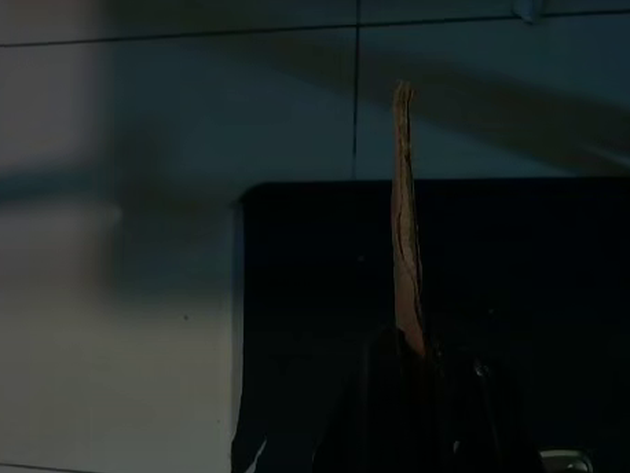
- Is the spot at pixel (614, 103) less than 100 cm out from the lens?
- yes
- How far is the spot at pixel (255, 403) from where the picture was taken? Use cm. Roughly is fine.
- 72 cm
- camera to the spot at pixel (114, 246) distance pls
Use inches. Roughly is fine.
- 31 in
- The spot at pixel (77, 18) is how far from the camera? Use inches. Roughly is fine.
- 33 in
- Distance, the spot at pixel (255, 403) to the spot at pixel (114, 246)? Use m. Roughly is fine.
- 0.29 m
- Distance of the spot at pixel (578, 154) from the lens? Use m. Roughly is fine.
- 0.64 m
